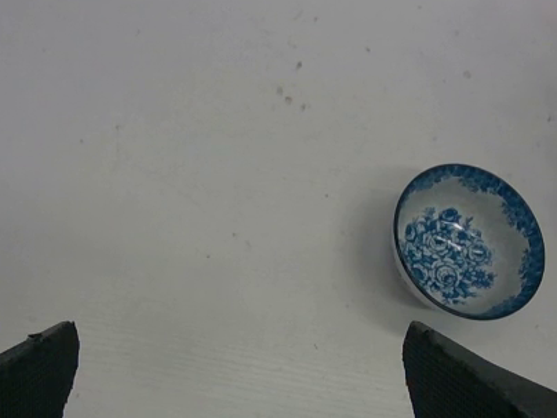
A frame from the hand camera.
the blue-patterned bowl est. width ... 11 cm
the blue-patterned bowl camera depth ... 43 cm
